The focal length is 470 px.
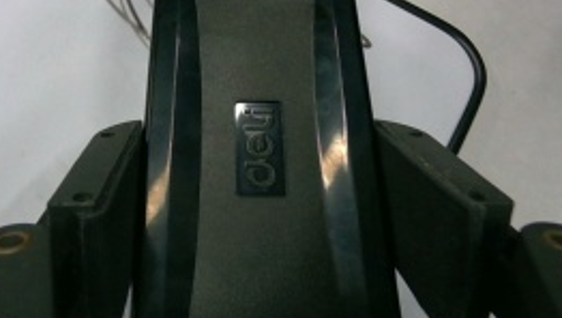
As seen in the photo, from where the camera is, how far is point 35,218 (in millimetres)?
114

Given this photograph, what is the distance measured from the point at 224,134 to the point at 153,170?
0.015 metres

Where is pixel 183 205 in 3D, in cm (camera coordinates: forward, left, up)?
(8.1, 1.7, -0.8)

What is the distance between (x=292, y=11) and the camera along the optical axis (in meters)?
0.097

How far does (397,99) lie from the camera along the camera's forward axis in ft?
0.463

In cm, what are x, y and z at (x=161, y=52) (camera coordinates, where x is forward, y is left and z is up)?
(9.0, 2.4, 2.1)

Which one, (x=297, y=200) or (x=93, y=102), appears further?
(x=93, y=102)

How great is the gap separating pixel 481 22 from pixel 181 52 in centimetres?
11.5

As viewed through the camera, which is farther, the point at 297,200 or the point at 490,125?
the point at 490,125

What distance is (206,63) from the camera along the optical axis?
0.090 metres

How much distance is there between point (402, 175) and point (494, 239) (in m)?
0.018

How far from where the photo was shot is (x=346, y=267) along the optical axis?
0.081m

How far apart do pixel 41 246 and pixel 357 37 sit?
71 millimetres

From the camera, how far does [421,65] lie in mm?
147

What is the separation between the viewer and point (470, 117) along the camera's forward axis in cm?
14.4

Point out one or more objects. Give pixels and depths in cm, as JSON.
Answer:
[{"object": "black eraser", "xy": [258, 147], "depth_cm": 8.6}]

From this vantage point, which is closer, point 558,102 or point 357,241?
point 357,241

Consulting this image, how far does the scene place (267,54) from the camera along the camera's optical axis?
0.093 metres
